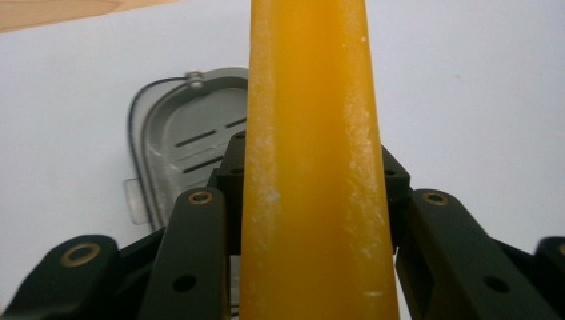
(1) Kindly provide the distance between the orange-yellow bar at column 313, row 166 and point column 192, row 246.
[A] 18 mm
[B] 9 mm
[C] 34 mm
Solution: [C]
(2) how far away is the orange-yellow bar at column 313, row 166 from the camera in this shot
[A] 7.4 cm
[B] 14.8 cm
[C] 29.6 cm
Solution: [A]
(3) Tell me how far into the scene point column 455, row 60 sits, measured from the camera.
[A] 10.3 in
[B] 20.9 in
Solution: [A]
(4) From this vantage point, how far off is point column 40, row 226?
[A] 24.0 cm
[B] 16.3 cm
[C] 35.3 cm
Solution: [B]
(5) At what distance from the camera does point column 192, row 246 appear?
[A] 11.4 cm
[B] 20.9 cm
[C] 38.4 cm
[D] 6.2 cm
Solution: [D]
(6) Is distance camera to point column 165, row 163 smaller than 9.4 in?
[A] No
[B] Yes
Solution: [B]
